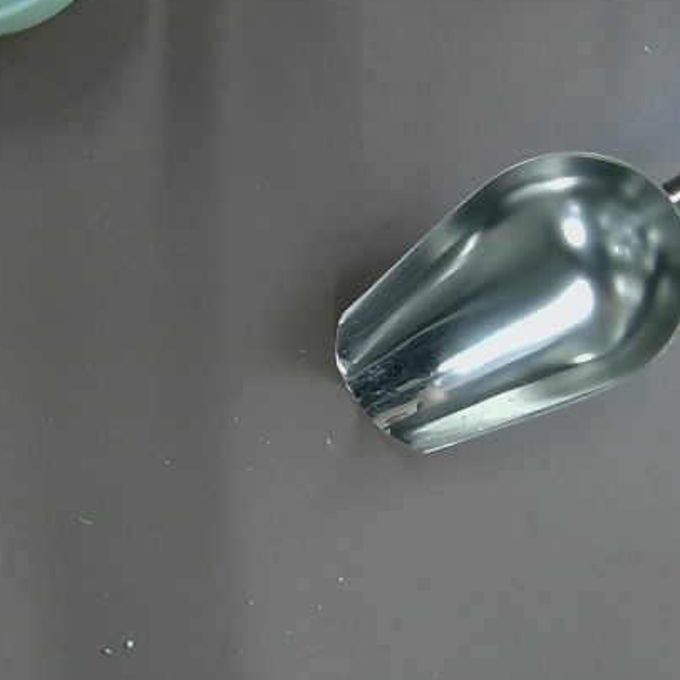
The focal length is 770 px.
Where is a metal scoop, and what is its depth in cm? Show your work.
Position in the image: (521, 309)
Edges: (542, 156), (623, 378)
Size in pixels = sqrt((623 - 542)**2 + (378 - 156)**2) = 236 px
Physical size ~ 9.7 cm
Distance from the camera = focal length * physical size / size in pixels = 770 * 9.7 / 236 = 31.6 cm
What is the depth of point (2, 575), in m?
0.361
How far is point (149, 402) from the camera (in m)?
0.356
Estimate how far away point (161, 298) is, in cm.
35.5
